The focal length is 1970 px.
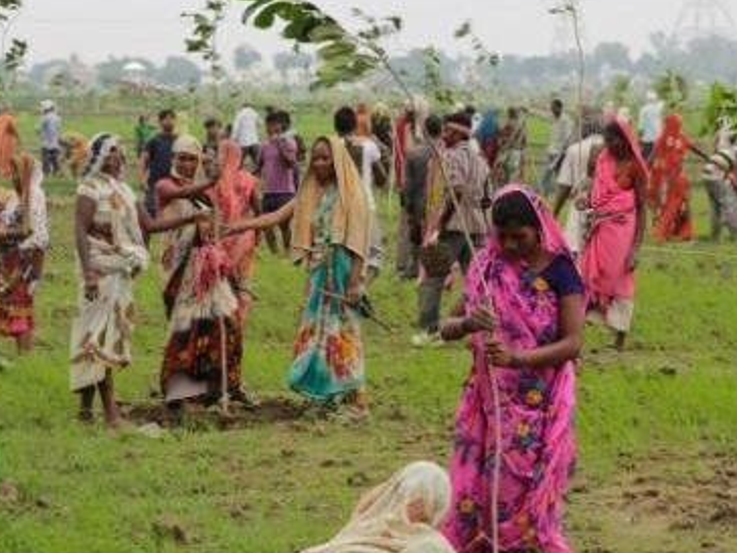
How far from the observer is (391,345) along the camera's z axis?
15.2 metres

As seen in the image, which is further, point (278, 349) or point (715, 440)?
point (278, 349)

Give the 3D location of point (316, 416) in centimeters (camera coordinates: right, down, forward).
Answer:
(-31, 84, 1190)

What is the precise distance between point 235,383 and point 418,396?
1.26m

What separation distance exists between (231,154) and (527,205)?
33.7ft

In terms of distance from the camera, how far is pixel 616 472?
10.5 m

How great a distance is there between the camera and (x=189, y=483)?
977cm

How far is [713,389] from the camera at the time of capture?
1250cm

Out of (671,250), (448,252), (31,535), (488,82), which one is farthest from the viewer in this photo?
(488,82)

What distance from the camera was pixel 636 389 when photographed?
12424 mm

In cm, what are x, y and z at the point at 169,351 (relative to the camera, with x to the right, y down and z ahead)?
(-121, 45, 1194)

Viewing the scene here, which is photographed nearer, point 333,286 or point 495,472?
point 495,472

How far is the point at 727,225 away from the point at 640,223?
10.3 metres

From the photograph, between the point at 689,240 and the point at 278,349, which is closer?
the point at 278,349

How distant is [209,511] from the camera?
8979 mm

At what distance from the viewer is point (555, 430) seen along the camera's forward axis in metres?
6.61

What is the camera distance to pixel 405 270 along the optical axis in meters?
18.3

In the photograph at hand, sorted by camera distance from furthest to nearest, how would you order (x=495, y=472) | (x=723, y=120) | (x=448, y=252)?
(x=448, y=252) → (x=723, y=120) → (x=495, y=472)

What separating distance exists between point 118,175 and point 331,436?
1942mm

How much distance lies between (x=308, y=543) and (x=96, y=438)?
9.65 feet

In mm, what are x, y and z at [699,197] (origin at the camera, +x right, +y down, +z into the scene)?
(5173, -1234, 30849)

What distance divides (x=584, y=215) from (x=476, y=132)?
10.2m

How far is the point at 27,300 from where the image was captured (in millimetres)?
13946
